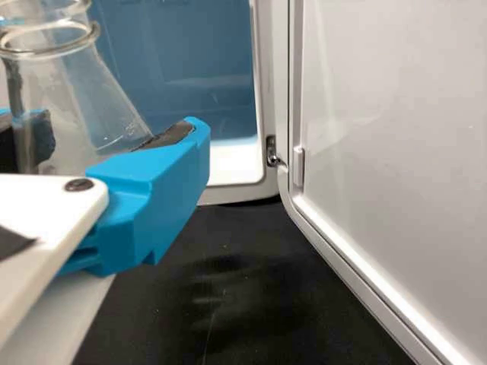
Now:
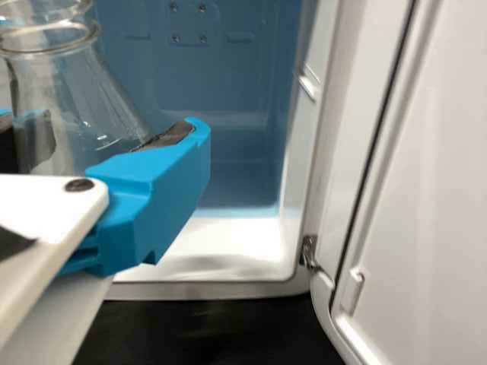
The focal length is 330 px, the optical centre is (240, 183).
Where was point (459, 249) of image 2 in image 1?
[342, 88]
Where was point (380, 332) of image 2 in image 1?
[319, 192]
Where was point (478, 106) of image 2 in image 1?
out of view
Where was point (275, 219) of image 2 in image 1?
[255, 144]
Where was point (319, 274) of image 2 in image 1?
[280, 166]
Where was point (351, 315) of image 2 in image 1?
[302, 190]
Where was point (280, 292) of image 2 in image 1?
[256, 194]
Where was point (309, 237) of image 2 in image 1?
[270, 138]
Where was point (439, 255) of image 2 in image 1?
[334, 101]
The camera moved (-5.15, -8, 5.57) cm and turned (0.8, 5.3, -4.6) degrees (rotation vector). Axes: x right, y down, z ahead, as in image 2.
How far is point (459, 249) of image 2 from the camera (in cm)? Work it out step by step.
Match in image 1: (342, 88)
Lens distortion: small
Without the rotation = (342, 88) rotated by (-0.8, -5.3, 4.6) degrees = (316, 102)
Shift in y = 102 − 249 = -147 px
Pixels from centre = 102 − 183 = -81 px
Depth = (focal length × move down − pixels from centre × move ahead) ÷ shift = (330 × (-8) − (-81) × 5.57) ÷ (-147) = (-2640 − (-451.17)) ÷ (-147) = -2188.83 ÷ (-147) = 14.9 cm
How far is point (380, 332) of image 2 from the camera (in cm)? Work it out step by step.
Match in image 1: (319, 192)
Lens distortion: small
Without the rotation = (319, 192) rotated by (-0.8, -5.3, 4.6) degrees = (286, 201)
Shift in y = 201 − 332 = -131 px
Pixels from centre = 201 − 183 = 18 px
Depth = (focal length × move down − pixels from centre × move ahead) ÷ shift = (330 × (-8) − 18 × 5.57) ÷ (-131) = (-2640 − 100.26) ÷ (-131) = -2740.26 ÷ (-131) = 20.9 cm
